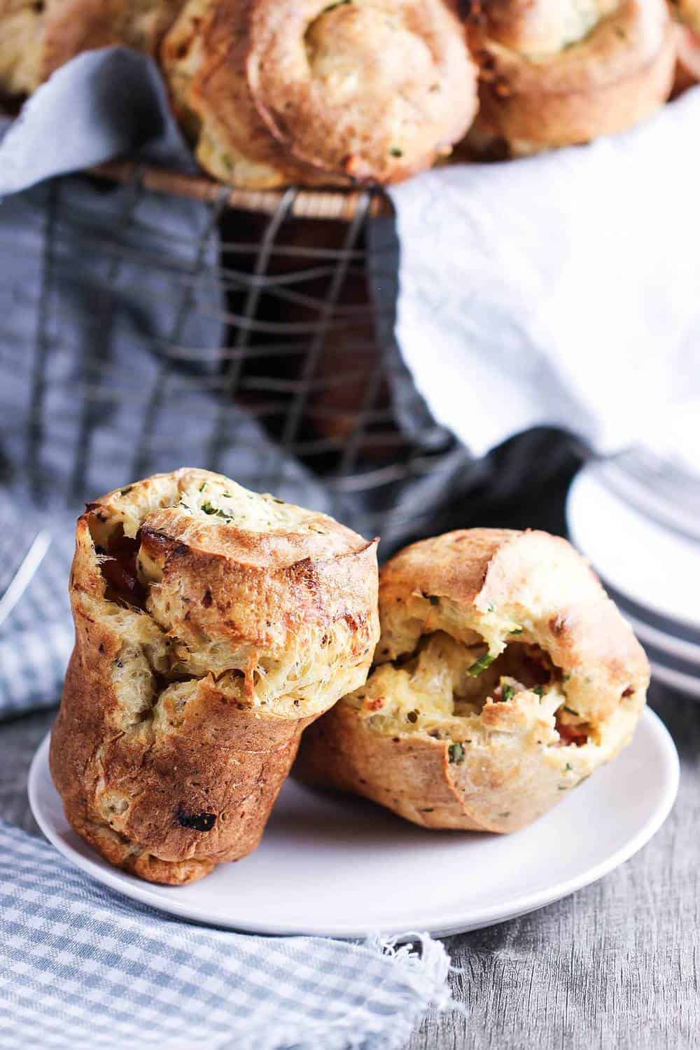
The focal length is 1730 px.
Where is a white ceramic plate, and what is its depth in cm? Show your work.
Position in the image: (402, 858)
Endpoints: (82, 868), (659, 826)
Span in pixels = √((659 - 82)² + (868 - 826)²) = 579 px
Physical span ≈ 15.6 cm
Distance = focal length · physical span / span in pixels = 1730 · 15.6 / 579 = 46.6 cm
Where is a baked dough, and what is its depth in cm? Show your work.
Position in the image: (201, 665)
Endpoints: (129, 869), (262, 498)
Span in pixels = √((262 - 129)² + (869 - 498)²) = 394 px
Physical span ≈ 9.9 cm
Distance = focal length · physical span / span in pixels = 1730 · 9.9 / 394 = 43.5 cm
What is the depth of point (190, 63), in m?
0.56
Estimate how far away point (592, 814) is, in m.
0.48
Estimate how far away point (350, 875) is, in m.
0.46
